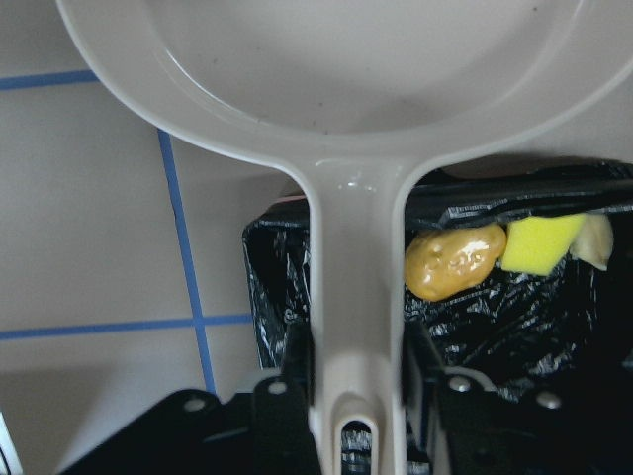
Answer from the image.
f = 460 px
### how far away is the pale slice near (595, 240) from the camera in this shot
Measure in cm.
36.9 cm

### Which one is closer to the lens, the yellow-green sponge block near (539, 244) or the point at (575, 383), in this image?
the yellow-green sponge block near (539, 244)

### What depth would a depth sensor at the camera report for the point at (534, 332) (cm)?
41.1 cm

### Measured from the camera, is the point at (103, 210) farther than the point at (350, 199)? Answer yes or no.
yes

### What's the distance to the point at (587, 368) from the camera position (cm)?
41.8 cm

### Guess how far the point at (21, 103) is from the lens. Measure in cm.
41.7 cm

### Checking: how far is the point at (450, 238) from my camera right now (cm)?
37.2 cm

